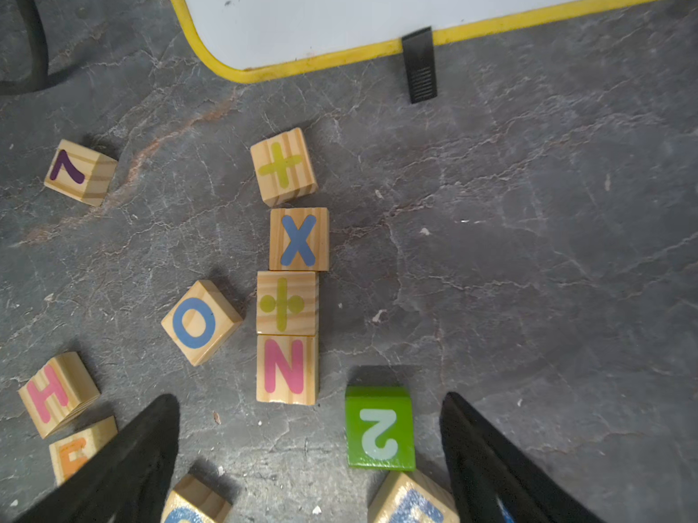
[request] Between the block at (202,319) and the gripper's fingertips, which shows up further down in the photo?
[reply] The gripper's fingertips.
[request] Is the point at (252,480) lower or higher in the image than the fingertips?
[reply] Lower.
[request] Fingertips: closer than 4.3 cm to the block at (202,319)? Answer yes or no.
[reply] No.
